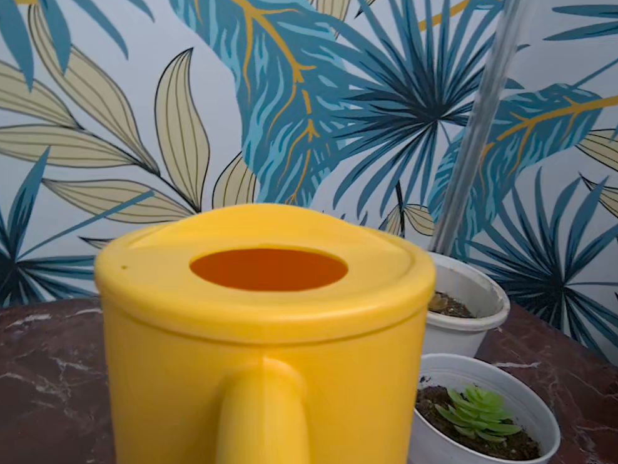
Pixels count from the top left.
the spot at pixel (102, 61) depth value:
21.8 inches
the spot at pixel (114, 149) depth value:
23.4 inches
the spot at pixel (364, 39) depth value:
30.1 inches
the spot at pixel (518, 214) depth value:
36.1 inches
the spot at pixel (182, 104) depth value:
24.8 inches
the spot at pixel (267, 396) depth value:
2.8 inches
